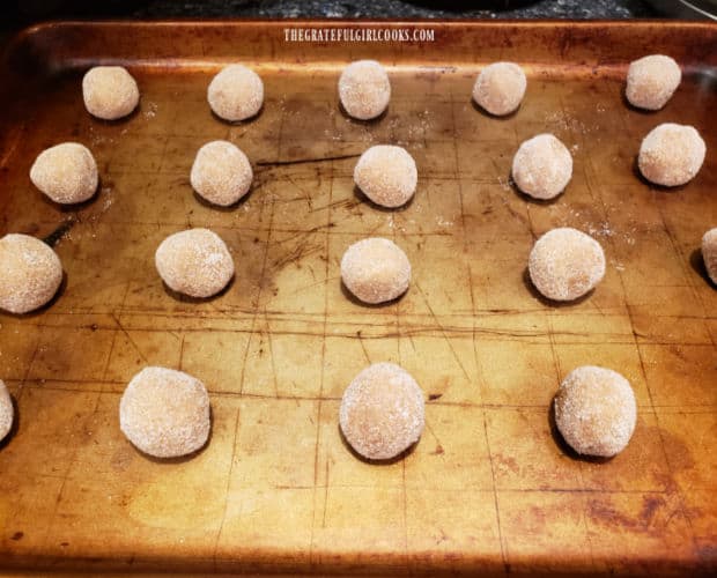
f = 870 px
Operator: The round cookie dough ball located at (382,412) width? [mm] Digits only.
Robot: 35
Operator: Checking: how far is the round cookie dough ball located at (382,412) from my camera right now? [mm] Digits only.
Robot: 307
